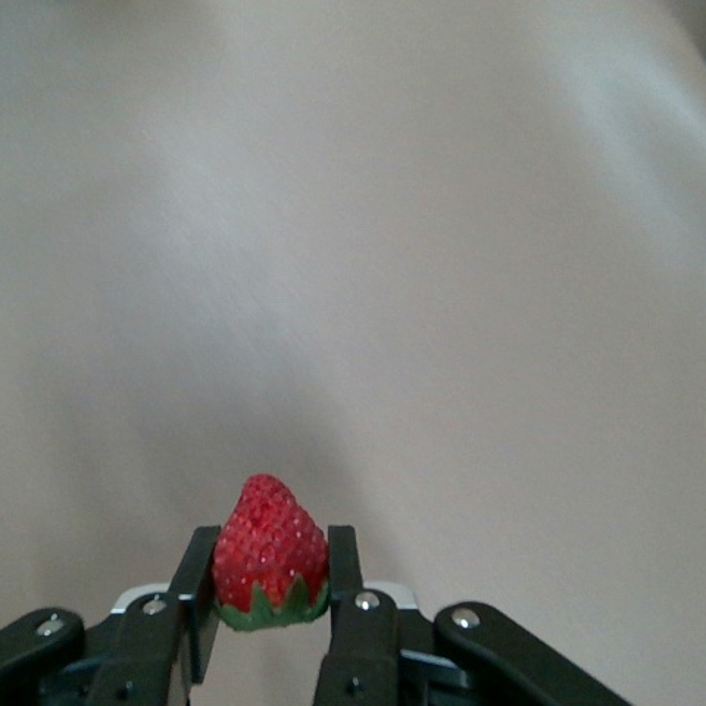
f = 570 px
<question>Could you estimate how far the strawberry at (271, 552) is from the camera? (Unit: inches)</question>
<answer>Approximately 5.2 in.</answer>
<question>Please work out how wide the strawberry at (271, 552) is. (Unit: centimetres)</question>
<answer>Approximately 2.8 cm.</answer>
